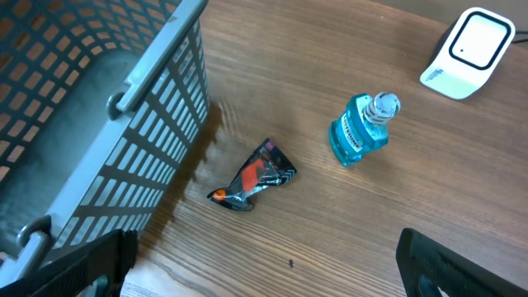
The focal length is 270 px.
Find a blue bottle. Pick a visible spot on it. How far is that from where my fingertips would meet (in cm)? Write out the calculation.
Where the fingertips would meet: at (261, 243), depth ≈ 9.5 cm
Blue bottle: at (358, 131), depth ≈ 35.2 cm
Forward = object depth − fingertip depth = 35.2 − 9.5 = 25.7 cm
Right of the fingertips ≈ 12.5 cm
Down from the fingertips ≈ -5.7 cm
Distance = √(forward² + right² + down²) = √(25.7² + 12.5² + (-5.7)²) = 29.1 cm
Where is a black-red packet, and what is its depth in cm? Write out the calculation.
Pixel: (268, 170)
Edges: (227, 207), (283, 154)
Size in the image = √((283 − 227)² + (207 − 154)²) = 77 px
True size ≈ 12.5 cm
Depth = focal length × true size ÷ size in the image = 270 × 12.5 ÷ 77 = 43.8 cm
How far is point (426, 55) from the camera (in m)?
0.522
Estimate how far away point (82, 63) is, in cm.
44.7
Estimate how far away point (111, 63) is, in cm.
47.3
